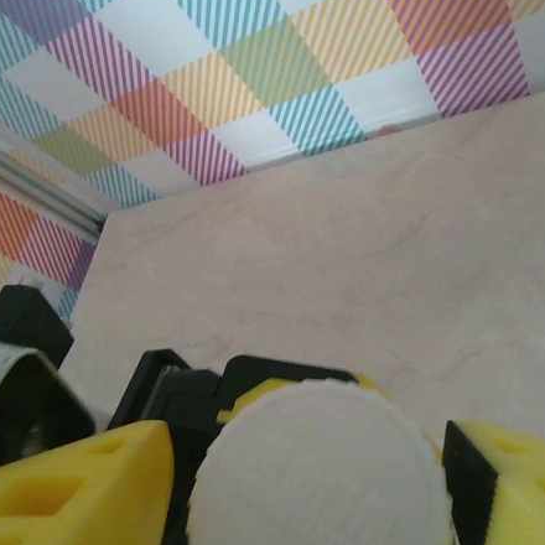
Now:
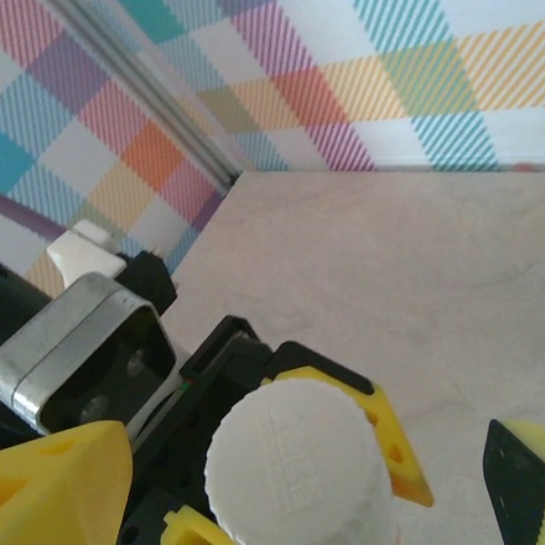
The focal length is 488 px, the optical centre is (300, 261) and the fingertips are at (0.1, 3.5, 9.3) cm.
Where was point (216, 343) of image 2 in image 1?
[141, 390]
